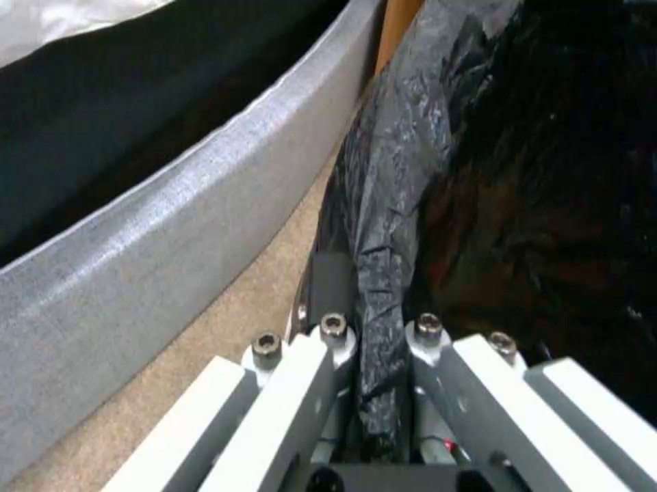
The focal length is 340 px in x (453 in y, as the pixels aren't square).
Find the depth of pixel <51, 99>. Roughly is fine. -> 10 in.
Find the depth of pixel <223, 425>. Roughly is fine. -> 3 in.
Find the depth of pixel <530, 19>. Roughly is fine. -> 6 in.
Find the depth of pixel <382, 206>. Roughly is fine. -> 4 in.
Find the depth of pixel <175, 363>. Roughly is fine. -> 18 in.
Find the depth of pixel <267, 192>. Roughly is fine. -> 20 in.
